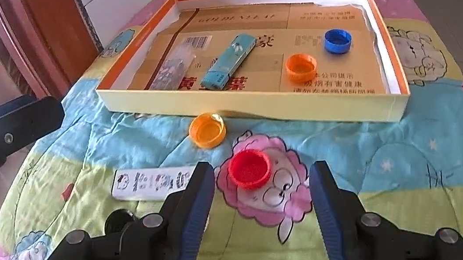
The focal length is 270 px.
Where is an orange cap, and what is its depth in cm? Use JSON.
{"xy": [206, 131], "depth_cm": 22.8}
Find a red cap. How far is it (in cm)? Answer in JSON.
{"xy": [250, 167], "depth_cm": 19.8}
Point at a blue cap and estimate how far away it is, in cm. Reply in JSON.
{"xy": [338, 42], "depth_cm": 29.3}
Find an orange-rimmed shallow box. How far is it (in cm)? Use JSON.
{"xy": [358, 86], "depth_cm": 24.9}
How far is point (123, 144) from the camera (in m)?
0.229
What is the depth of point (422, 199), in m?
0.162
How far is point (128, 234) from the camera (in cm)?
6.8
